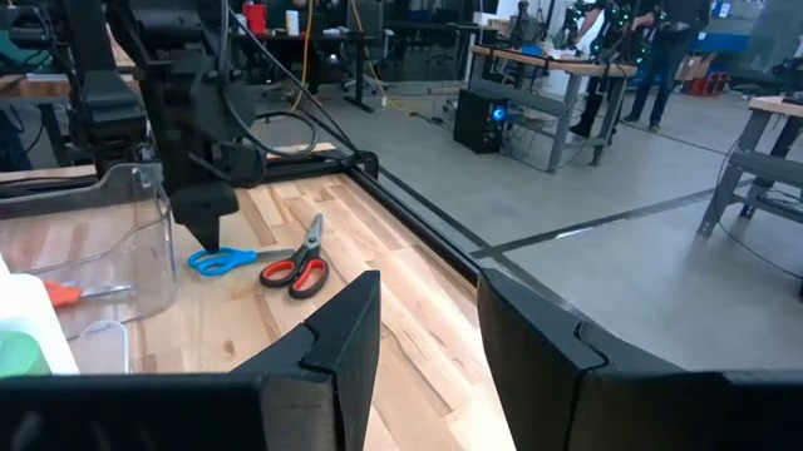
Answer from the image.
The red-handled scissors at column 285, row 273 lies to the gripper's left.
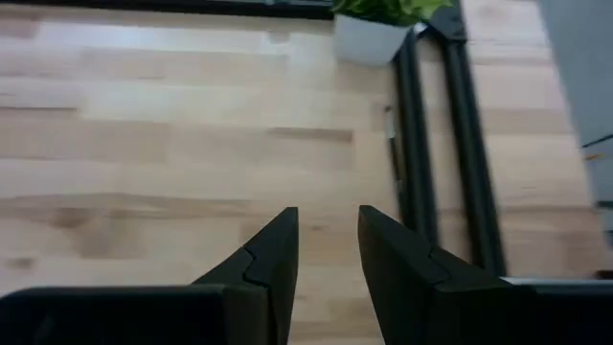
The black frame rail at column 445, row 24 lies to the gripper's right.
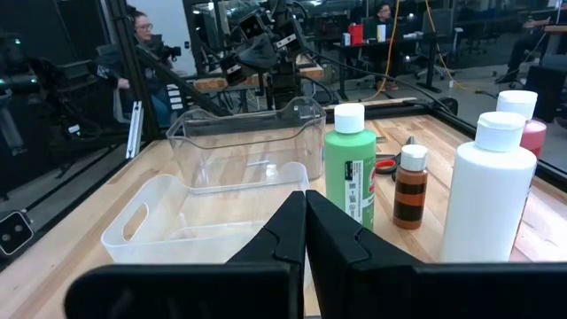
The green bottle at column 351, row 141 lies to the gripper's right.
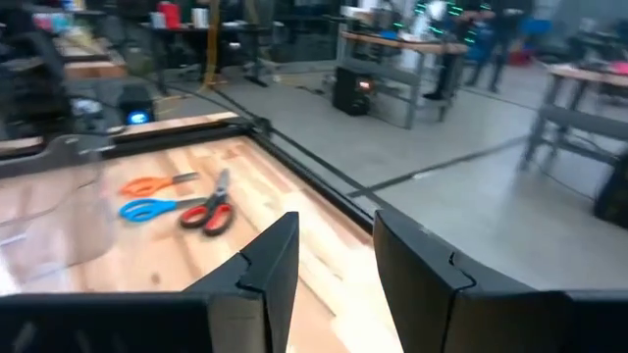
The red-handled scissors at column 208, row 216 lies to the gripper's left.
